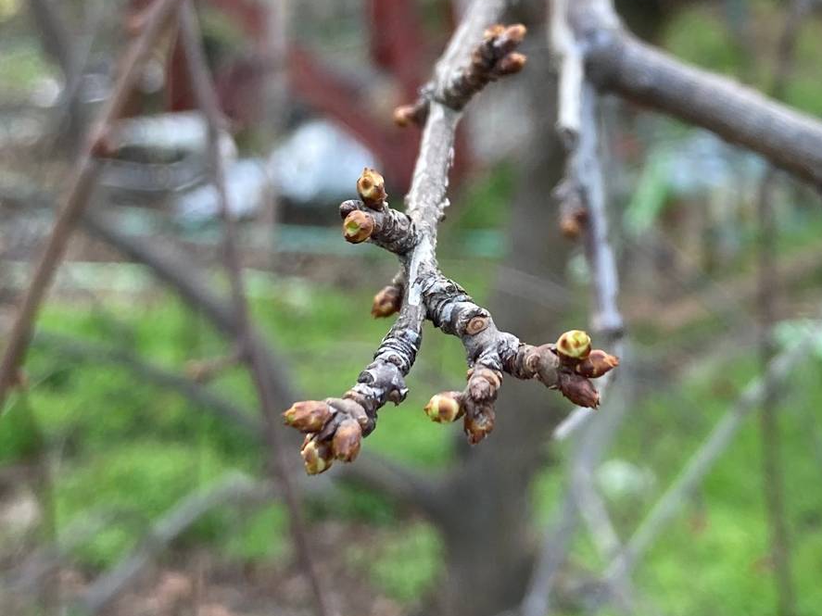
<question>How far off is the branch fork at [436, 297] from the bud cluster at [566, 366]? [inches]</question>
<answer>1.0 in</answer>
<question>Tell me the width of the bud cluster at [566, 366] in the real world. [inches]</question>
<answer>0.4 in</answer>
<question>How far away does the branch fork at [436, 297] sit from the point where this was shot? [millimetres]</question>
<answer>262 mm</answer>
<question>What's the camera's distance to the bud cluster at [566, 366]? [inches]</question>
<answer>10.2 in</answer>
